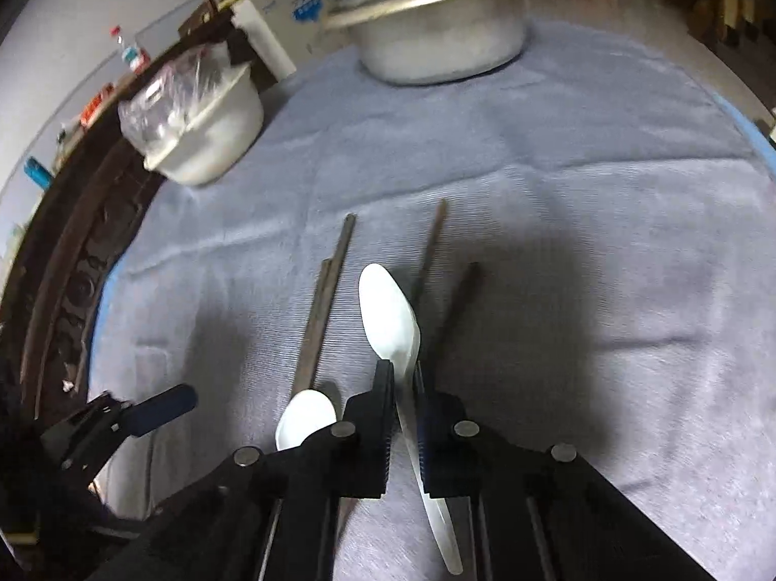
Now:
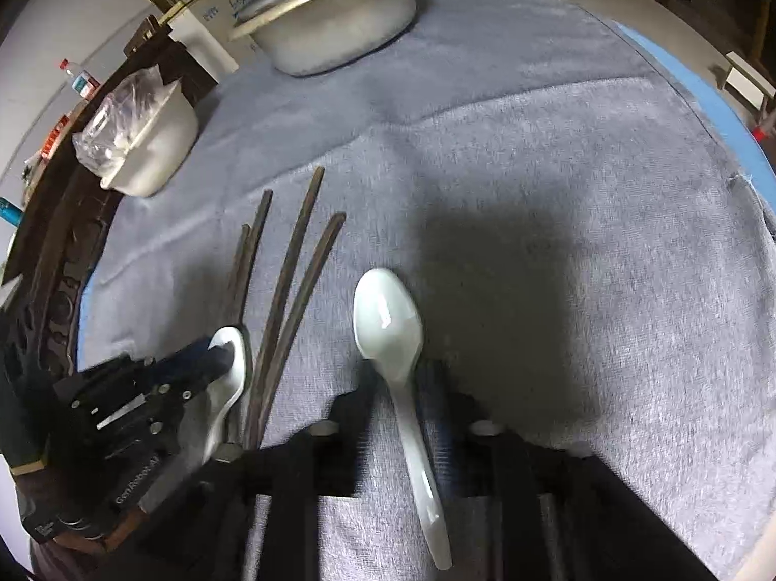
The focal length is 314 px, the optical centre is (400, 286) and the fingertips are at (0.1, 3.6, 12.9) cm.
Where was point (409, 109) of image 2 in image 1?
[544, 153]
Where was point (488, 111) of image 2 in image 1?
[627, 175]
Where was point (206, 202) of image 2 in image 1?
[279, 209]
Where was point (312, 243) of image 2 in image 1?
[438, 292]
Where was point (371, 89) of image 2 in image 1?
[494, 118]
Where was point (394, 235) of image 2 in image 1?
[546, 303]
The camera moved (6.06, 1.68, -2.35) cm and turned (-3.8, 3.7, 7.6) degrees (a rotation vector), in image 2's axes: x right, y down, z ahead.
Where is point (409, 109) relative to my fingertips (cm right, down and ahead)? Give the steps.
Match in image 1: (544, 153)
Lens distortion: too large to triangulate
Depth by eye ≈ 19.1 cm
Right of the camera ≈ 0.6 cm
Down from the camera ≈ -12.2 cm
Offset = (right, down, depth) − fingertips = (0.6, -12.2, 19.1) − (0.1, 3.6, 12.9) = (0.5, -15.8, 6.2) cm
Between the fingers? no
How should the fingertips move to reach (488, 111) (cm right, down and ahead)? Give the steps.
Match in image 1: (627, 175)
Lens distortion: too large to triangulate
Depth by eye ≈ 16.8 cm
Right of the camera ≈ 5.5 cm
Down from the camera ≈ -11.0 cm
Offset = (right, down, depth) − fingertips = (5.5, -11.0, 16.8) − (0.1, 3.6, 12.9) = (5.4, -14.6, 3.9) cm
Between the fingers? no
